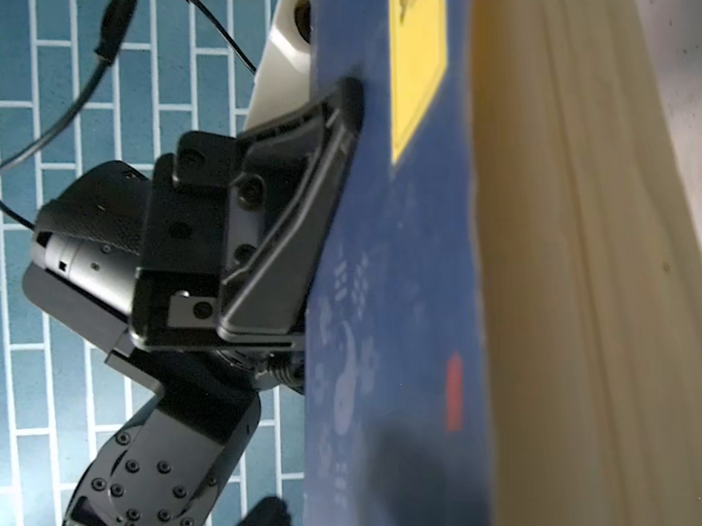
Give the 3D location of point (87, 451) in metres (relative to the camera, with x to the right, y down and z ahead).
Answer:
(-0.286, 0.199, 0.685)

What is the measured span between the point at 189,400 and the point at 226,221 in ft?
0.40

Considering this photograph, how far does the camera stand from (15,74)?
2.121 feet

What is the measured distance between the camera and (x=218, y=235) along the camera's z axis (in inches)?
6.93

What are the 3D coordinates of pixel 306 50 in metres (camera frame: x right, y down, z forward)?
(-0.015, -0.076, 0.198)

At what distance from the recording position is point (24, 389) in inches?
26.94

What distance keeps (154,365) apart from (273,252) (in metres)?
0.15

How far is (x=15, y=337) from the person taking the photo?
2.227 ft

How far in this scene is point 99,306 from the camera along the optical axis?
0.25 metres

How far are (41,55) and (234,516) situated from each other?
1.755ft

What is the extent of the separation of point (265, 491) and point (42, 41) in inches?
21.15

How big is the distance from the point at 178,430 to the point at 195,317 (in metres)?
0.10

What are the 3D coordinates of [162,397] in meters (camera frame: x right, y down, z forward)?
(-0.079, 0.056, 0.258)

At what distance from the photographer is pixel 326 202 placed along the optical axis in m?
0.13

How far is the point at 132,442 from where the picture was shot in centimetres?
25.8

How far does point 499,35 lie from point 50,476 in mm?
764

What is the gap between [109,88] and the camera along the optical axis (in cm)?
63.4

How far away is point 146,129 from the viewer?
635 mm
